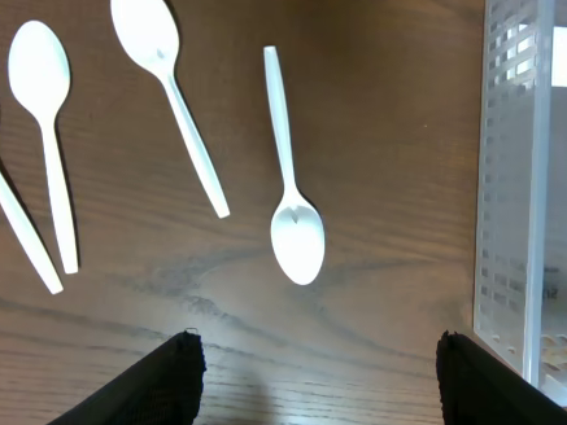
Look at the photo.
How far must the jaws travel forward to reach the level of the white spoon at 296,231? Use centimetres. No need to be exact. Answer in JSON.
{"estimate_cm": 19}
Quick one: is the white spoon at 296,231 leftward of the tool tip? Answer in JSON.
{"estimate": true}
